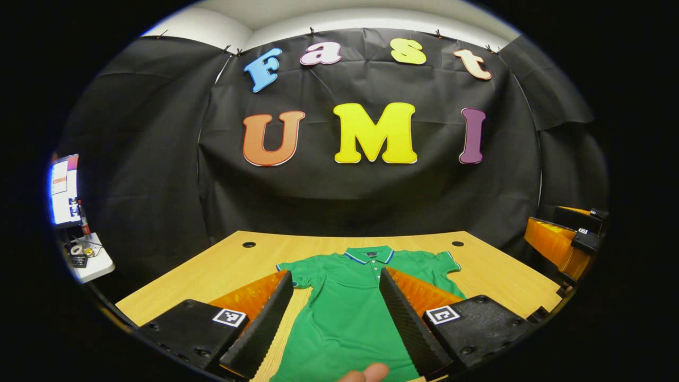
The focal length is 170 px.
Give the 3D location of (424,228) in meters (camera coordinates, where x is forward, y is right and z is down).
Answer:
(0.725, 0.410, 0.193)

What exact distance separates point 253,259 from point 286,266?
5.53 inches

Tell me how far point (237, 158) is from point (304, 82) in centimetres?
52.7

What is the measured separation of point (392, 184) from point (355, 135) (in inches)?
10.95

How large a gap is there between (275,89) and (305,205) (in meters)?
0.669

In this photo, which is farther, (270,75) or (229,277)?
(270,75)

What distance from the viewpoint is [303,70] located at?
0.638 m

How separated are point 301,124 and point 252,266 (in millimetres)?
654

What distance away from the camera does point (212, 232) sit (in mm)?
743

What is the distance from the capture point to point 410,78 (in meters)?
0.586

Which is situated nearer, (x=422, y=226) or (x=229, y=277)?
(x=229, y=277)

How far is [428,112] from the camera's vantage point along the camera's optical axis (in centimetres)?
61.4

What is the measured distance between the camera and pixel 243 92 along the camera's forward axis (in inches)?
25.53

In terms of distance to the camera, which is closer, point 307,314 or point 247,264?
point 307,314

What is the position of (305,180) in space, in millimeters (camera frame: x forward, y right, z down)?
(694, -140, -60)

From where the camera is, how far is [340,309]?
268 millimetres

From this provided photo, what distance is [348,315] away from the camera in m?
0.247

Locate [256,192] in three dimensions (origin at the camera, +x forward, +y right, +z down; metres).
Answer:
(0.733, -0.388, 0.000)

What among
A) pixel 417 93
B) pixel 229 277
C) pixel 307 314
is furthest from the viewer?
pixel 417 93

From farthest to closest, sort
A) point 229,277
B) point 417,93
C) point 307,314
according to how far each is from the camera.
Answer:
point 417,93
point 229,277
point 307,314

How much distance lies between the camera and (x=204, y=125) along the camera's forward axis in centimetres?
64.9

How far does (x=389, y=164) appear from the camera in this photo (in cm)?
68.2

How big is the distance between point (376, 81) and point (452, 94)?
392 millimetres
